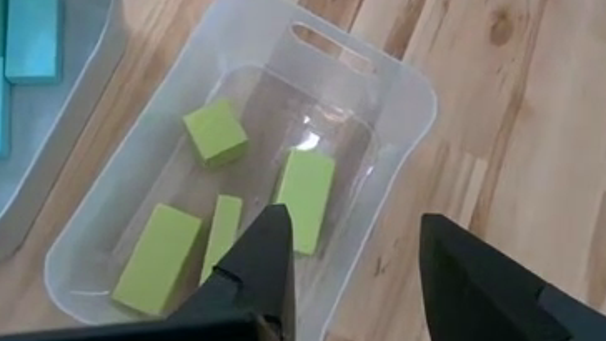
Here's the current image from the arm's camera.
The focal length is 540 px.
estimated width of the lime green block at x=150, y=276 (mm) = 31
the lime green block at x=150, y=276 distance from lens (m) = 0.312
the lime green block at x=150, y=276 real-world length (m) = 0.060
